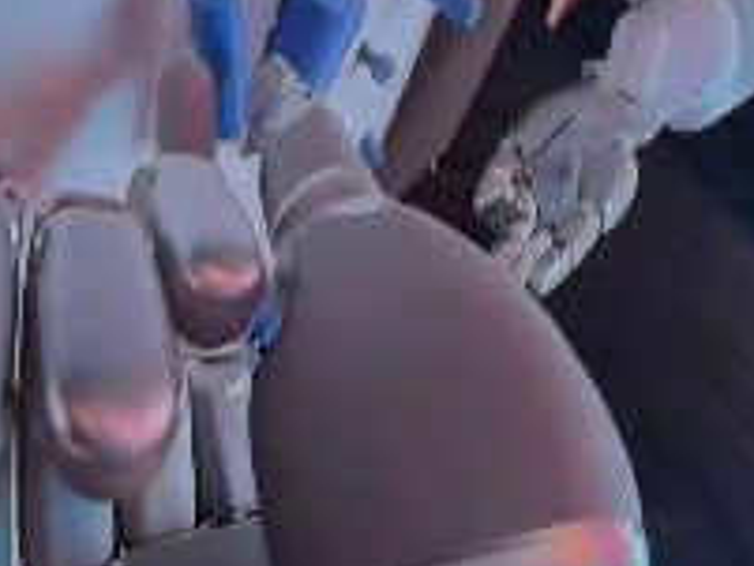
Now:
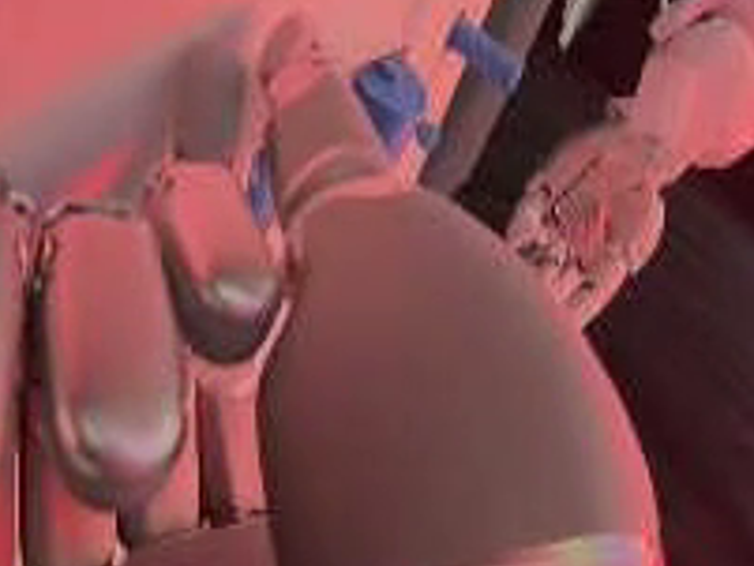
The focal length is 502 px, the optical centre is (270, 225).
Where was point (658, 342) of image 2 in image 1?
[637, 321]
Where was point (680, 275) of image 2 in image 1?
[662, 259]
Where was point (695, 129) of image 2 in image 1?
[669, 89]
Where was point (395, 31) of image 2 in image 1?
out of view
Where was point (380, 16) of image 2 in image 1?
out of view
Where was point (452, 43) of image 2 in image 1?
out of view
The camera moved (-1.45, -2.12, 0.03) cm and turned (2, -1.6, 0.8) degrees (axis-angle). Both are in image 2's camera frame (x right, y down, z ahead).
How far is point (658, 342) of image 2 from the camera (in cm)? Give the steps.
In image 1: (637, 321)
Lens distortion: too large to triangulate
Estimated depth: about 118.5 cm
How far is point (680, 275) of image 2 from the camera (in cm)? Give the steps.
In image 1: (662, 259)
Lens distortion: too large to triangulate
Estimated depth: about 140.1 cm
